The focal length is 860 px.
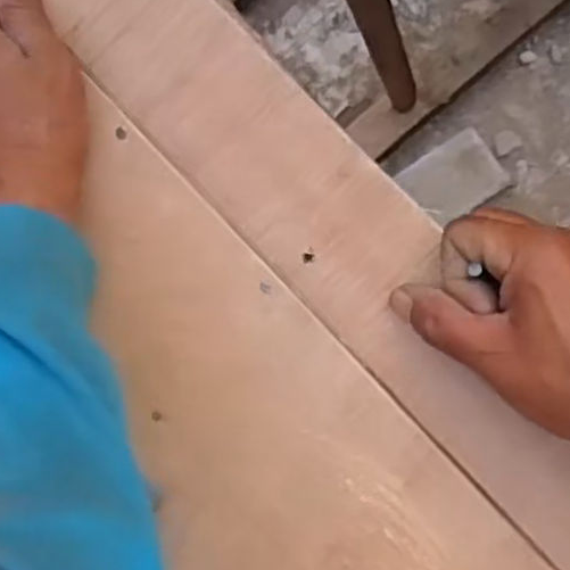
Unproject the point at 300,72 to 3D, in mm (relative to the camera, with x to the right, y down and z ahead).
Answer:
(49, -644, 2583)

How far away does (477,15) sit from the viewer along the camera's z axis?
2.382m

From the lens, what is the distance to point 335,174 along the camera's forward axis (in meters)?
0.393

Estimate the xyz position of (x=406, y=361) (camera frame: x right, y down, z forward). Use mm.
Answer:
(56, 35, 389)

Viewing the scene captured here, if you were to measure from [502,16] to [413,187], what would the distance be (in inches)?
21.90

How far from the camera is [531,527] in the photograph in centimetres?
37.9

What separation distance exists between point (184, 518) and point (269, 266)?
130 millimetres

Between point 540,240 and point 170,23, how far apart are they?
20.4 cm

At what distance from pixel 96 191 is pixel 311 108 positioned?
11.3cm

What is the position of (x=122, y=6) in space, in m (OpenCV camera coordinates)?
(-0.078, -0.134, 0.416)

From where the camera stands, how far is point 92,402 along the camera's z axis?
333mm

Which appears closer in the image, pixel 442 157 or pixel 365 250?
pixel 365 250

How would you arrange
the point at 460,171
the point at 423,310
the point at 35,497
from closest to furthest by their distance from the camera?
the point at 35,497, the point at 423,310, the point at 460,171

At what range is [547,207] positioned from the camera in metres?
2.347

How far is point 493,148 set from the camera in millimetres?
2407

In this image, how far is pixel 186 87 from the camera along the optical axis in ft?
1.349

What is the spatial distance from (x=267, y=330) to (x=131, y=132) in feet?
0.383

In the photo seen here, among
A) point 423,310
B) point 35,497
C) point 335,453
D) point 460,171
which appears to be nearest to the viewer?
point 35,497

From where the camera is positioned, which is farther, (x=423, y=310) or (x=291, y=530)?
(x=291, y=530)

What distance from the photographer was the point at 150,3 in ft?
1.353

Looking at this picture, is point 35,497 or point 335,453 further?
point 335,453

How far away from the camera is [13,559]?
28.6 centimetres

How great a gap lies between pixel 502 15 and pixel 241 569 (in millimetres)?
2229
